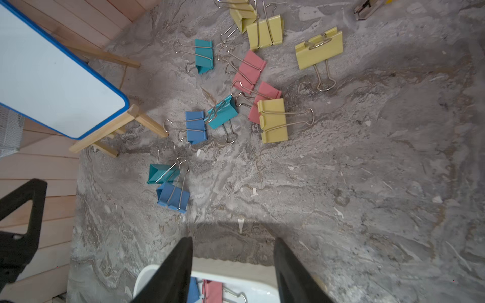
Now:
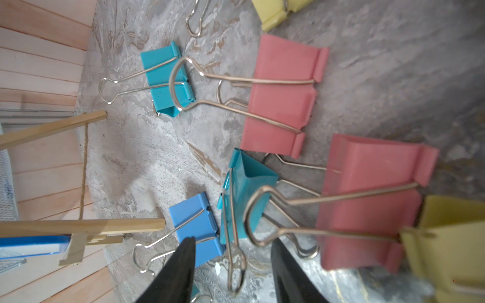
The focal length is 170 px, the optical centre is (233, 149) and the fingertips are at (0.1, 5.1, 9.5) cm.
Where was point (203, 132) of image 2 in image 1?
[212, 84]
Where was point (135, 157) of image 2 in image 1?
[157, 95]
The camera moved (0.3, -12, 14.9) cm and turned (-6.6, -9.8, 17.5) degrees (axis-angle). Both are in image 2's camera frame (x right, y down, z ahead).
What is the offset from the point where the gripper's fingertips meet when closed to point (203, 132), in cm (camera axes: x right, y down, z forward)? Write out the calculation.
In image 1: (212, 84)
Lens distortion: small, but non-square pixels can throw off triangulation
Depth ≈ 14.2 cm
Right of the camera ≈ -2.4 cm
Down from the camera ≈ -1.3 cm
From the fingertips = (right, down, depth) − fingertips = (-2.4, -1.3, 14.2) − (0.1, 5.1, 9.5) = (-2.5, -6.4, 4.7) cm
Would the fingertips close on that exact spot? no
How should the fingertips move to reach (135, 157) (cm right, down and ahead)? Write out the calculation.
In image 1: (157, 95)
Lens distortion: small, but non-square pixels can throw off triangulation
Depth ≈ 24.0 cm
Right of the camera = (x − centre x) × depth ÷ focal length = (135 − 233) × 24.0 ÷ 170 = -13.8 cm
Down from the camera = (y − centre y) × depth ÷ focal length = (157 − 149) × 24.0 ÷ 170 = 1.1 cm
From the fingertips = (right, down, depth) − fingertips = (-13.8, 1.1, 24.0) − (0.1, 5.1, 9.5) = (-13.9, -4.0, 14.5) cm
Would the fingertips close on that exact spot? no
